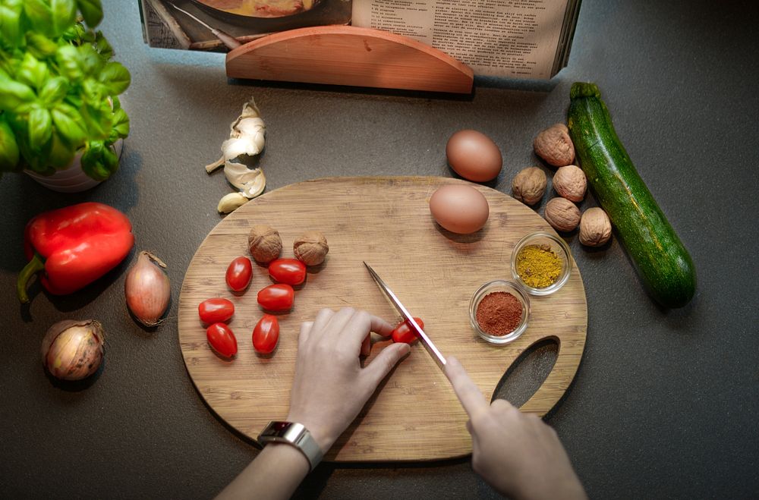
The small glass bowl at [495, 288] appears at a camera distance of 94.3 cm.
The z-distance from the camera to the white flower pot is 93.5 cm.
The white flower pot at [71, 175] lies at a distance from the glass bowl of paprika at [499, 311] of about 41.9 cm.
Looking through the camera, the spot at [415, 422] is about 91.5 cm away.
